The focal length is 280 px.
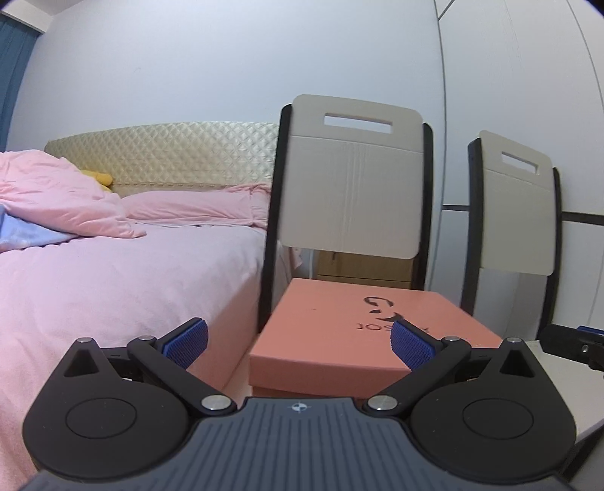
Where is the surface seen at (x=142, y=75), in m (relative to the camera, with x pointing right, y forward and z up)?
(-0.987, 1.305, 1.116)

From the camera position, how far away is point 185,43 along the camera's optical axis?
128.3 cm

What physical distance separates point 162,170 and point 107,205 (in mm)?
758

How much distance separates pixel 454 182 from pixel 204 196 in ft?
3.899

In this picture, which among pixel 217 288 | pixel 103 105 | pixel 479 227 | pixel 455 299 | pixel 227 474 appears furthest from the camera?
pixel 103 105

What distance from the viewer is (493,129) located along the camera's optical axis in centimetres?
92.3

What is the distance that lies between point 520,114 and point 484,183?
0.598m

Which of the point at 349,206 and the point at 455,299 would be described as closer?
the point at 349,206

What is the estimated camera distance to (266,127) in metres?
1.277

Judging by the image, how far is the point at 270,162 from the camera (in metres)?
1.285

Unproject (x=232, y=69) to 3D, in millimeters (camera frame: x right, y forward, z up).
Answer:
(-379, 1310, 1032)

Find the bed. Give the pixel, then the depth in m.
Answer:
(113, 283), 0.237 m

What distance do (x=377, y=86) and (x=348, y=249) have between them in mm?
1226

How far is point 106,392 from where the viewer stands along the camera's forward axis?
53 mm

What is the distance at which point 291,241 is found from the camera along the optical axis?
566 mm

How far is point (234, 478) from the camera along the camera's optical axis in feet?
0.121

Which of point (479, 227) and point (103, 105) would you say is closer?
point (479, 227)

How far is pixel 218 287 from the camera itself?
36.8cm
